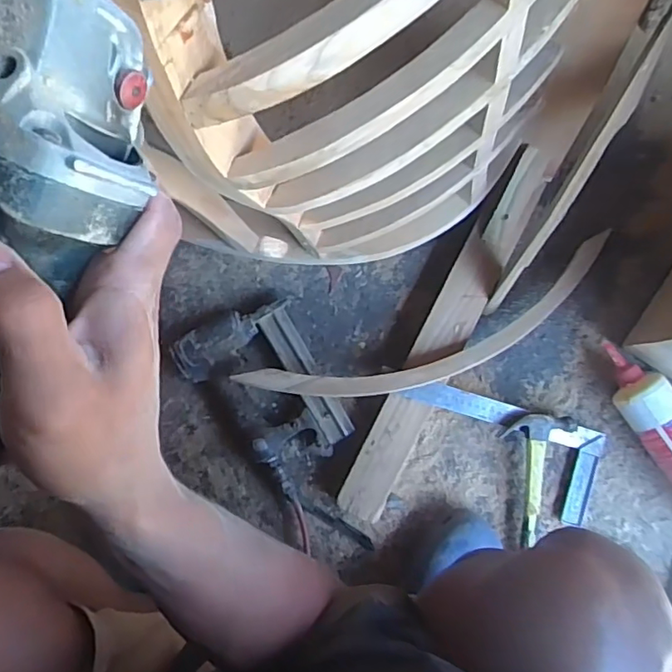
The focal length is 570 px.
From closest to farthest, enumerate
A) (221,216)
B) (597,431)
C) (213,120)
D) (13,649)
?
1. (213,120)
2. (13,649)
3. (221,216)
4. (597,431)

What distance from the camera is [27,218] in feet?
0.617

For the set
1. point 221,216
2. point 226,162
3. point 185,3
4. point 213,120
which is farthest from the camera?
point 221,216

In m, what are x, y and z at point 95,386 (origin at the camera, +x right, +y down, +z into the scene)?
(-0.086, 0.018, 0.203)

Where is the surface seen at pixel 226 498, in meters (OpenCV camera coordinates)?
(-0.148, 0.219, 0.766)

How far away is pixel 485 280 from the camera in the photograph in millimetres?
721

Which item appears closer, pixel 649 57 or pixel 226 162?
pixel 226 162

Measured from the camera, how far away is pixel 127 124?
22.3 cm

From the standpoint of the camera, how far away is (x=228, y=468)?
76.6 cm

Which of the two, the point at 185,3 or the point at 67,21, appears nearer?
the point at 67,21

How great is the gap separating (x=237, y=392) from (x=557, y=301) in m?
0.426

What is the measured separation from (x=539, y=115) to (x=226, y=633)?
0.546m

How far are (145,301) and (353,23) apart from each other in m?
0.161

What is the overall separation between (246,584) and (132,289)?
0.190 m

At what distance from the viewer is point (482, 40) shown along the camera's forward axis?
331mm

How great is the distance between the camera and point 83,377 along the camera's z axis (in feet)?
0.650

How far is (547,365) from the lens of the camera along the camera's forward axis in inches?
28.77

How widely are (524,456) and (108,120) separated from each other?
2.102 feet

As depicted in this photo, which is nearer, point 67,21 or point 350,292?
point 67,21

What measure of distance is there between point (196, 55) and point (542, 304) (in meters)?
0.562

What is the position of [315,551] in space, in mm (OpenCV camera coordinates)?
(-27, 281, 740)

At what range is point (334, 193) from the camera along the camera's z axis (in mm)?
416

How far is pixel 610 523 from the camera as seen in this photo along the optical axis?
27.71 inches
